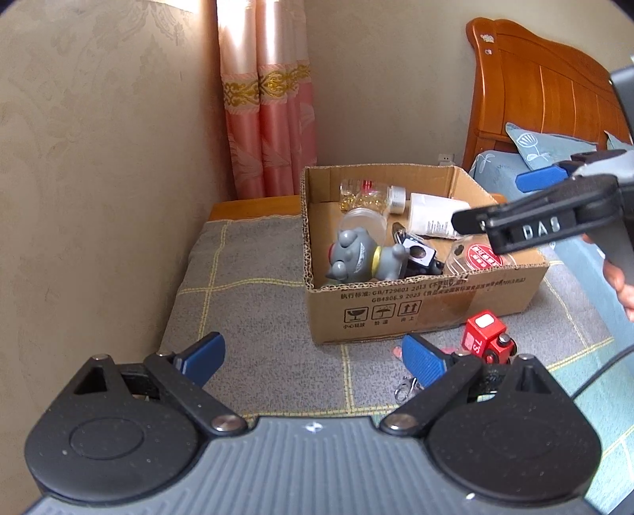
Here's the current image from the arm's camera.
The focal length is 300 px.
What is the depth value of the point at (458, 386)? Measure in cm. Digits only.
7.3
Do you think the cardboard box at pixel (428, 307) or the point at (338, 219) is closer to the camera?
cardboard box at pixel (428, 307)
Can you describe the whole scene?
A cardboard box holding a grey toy figure, a jar, a white tube and other small items sits on a grey cloth with yellow lines. A small red toy and a keyring lie in front of it, near the gripper's blue-tipped jaws. Behind are a pink curtain, a plain wall and a bed with a wooden headboard and blue bedding.
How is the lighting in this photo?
Bright enough to see everything clearly
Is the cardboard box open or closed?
Open at the top
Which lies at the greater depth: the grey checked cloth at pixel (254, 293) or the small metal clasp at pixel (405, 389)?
grey checked cloth
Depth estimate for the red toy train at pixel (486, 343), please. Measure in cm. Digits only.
21.2
